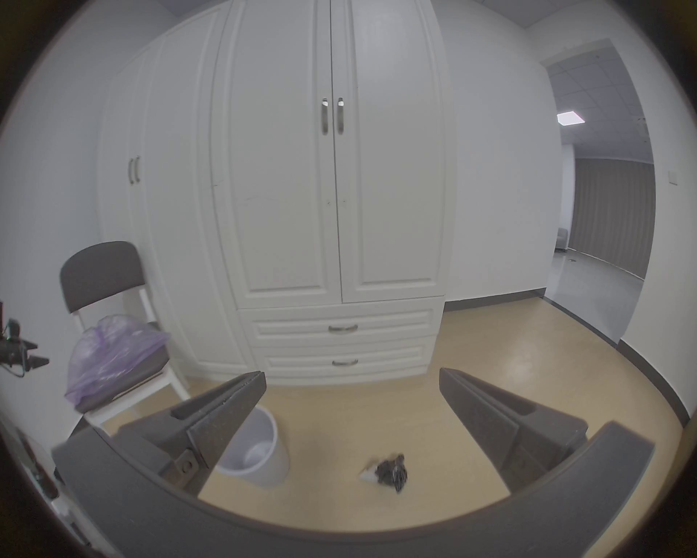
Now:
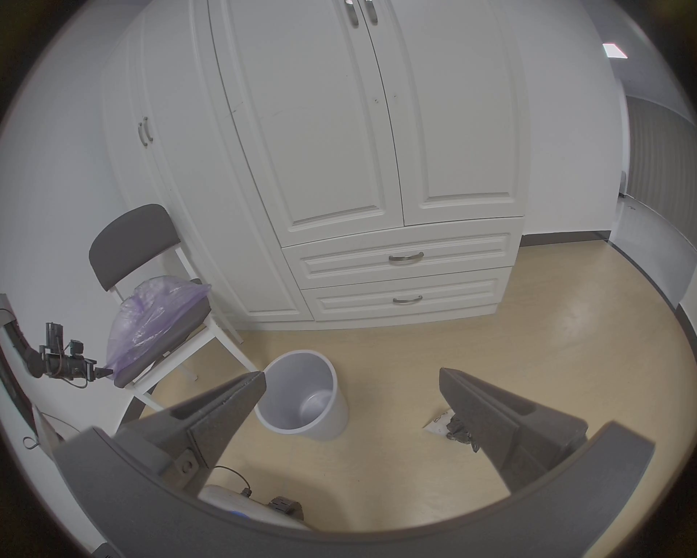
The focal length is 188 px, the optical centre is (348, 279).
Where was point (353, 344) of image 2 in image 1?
[295, 400]
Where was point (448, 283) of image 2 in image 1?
[380, 349]
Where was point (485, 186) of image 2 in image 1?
[411, 274]
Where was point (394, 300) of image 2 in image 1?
[333, 363]
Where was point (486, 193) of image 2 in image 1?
[411, 279]
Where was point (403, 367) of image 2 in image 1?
[340, 422]
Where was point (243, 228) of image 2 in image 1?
[205, 286]
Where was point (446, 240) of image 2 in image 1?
[377, 315]
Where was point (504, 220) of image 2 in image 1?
[427, 299]
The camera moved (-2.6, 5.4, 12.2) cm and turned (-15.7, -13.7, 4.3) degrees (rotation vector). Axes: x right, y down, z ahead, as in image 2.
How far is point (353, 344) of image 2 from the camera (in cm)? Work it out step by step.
Match in image 1: (295, 400)
Lens distortion: too large to triangulate
Estimated depth ≈ 76.6 cm
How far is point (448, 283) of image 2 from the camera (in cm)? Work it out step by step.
Match in image 1: (380, 349)
Lens distortion: too large to triangulate
Estimated depth ≈ 61.6 cm
